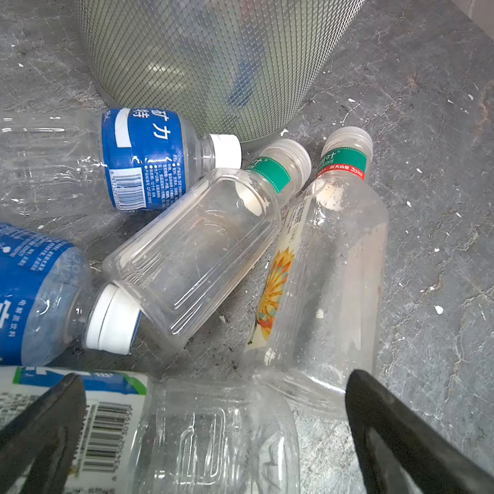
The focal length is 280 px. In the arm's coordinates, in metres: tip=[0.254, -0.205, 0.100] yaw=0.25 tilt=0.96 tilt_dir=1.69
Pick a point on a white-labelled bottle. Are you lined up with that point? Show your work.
White-labelled bottle: pixel (182, 263)
Where the gripper would land, going straight down: (201, 392)
Error right in the picture: about -0.010 m
Error up in the picture: about 0.056 m
Picture right, in the arm's axes = (cos(yaw), sin(yaw)) = (cos(0.25), sin(0.25)) = (0.969, 0.247)
Picture up, in the arm's axes = (-sin(yaw), cos(yaw)) = (-0.247, 0.969)
Move = error right * picture right + error up * picture up = -0.010 * (0.969, 0.247) + 0.056 * (-0.247, 0.969) = (-0.024, 0.052) m
Target = tip + move = (0.254, -0.205) + (-0.024, 0.052) = (0.230, -0.153) m
Distance to move = sqrt((-0.024)^2 + 0.052^2) = 0.057 m
Lined up (within 0.02 m)? 0.057 >= 0.02, so no
